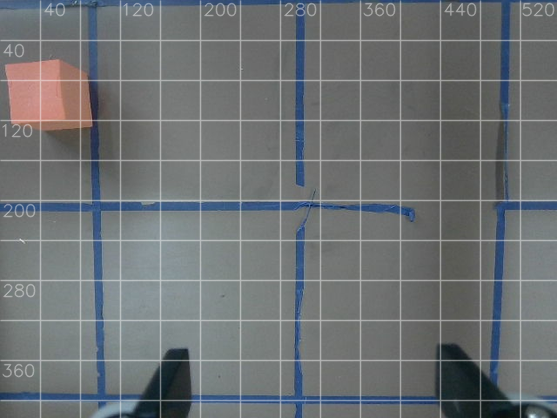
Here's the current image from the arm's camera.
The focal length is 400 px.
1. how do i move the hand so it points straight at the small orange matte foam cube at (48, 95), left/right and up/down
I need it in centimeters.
25.6 centimetres left, then 15.0 centimetres up
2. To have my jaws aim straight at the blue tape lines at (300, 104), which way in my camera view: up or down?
Up
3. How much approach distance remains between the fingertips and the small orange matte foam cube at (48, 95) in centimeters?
27.3 centimetres
